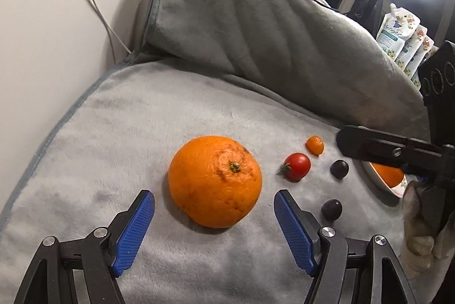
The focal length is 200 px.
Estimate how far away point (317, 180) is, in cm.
22.5
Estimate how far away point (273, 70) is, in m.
0.304
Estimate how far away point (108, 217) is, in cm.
12.2
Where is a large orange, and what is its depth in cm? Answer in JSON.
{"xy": [215, 181], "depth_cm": 12.5}
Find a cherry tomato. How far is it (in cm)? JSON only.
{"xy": [295, 168], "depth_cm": 20.2}
